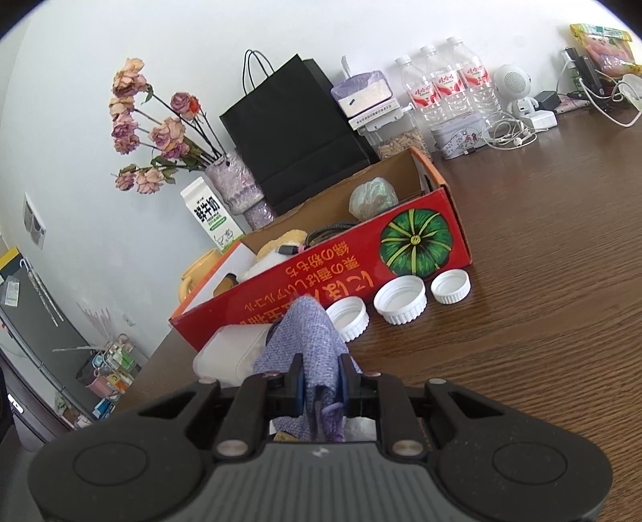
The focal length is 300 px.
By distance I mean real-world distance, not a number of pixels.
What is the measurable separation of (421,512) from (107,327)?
222.4 cm

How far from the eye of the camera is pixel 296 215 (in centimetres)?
46.0

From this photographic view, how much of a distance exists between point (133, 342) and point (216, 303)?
69.13 inches

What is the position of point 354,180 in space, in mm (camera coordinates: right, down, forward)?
(49, -158, 411)

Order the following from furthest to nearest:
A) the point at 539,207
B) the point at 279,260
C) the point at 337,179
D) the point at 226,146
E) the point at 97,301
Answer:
the point at 97,301 → the point at 226,146 → the point at 337,179 → the point at 279,260 → the point at 539,207

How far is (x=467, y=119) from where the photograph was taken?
0.43 metres

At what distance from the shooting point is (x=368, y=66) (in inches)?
20.14

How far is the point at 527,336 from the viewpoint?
141mm

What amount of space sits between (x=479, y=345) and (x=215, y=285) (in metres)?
0.35

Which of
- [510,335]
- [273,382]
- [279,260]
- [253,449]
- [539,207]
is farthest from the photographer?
[279,260]

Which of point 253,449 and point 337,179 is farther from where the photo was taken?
point 337,179

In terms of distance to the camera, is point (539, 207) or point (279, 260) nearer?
point (539, 207)

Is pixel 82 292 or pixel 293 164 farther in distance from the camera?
pixel 82 292

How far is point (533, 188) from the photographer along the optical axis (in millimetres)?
250

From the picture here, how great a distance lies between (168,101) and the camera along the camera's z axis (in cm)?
66.3

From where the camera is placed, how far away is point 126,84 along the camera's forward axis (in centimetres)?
36.9

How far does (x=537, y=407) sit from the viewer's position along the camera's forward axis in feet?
0.35

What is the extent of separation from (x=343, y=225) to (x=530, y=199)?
232 mm

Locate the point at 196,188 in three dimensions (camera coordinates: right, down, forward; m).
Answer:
(-0.306, -0.250, 0.662)

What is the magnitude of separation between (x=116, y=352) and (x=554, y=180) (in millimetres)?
1973

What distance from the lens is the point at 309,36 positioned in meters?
0.49

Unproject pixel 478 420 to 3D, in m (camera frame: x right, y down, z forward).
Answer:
(0.039, 0.032, 0.061)

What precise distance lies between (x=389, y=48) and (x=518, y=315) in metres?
0.62
